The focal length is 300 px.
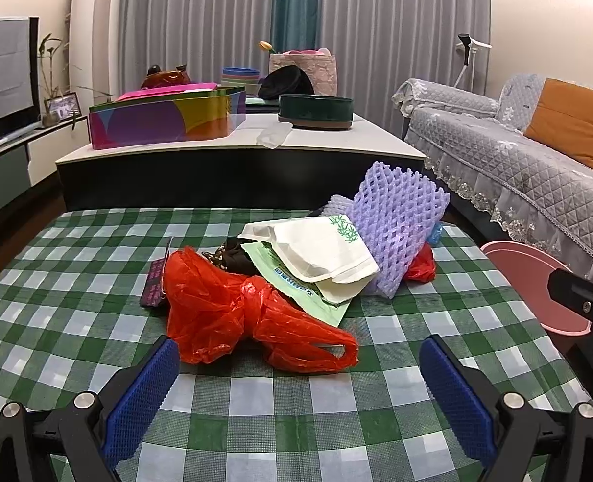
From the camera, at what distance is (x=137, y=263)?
12.56 inches

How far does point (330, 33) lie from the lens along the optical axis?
1811 millimetres

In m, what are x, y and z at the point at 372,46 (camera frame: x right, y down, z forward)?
(0.555, -1.453, 1.855)

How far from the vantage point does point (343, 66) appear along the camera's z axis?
1947 millimetres

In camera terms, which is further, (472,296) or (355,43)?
(355,43)

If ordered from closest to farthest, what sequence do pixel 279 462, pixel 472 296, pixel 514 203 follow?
pixel 279 462 → pixel 472 296 → pixel 514 203

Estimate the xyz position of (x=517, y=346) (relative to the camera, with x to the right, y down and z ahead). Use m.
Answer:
(0.216, 0.101, 0.223)

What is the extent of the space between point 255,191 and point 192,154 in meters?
0.11

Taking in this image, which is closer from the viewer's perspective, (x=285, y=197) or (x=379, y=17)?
(x=285, y=197)

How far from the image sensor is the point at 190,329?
0.622 ft

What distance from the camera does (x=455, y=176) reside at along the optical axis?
3.744ft

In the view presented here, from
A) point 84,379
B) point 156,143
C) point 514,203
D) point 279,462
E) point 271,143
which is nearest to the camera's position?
point 279,462

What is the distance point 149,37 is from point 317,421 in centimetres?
252.0

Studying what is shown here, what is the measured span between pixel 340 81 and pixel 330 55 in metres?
1.25

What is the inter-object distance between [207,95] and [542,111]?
161.5 centimetres

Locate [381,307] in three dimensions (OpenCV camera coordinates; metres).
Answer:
(0.081, 0.063, 0.277)

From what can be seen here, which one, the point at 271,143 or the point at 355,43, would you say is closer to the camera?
the point at 271,143

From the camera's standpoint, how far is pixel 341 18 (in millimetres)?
1748

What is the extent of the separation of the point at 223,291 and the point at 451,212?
130.6 centimetres

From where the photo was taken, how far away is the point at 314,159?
400 mm

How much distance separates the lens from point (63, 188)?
40.0 cm

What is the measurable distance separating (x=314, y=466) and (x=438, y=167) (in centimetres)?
141.2

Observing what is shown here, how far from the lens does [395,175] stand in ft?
1.05
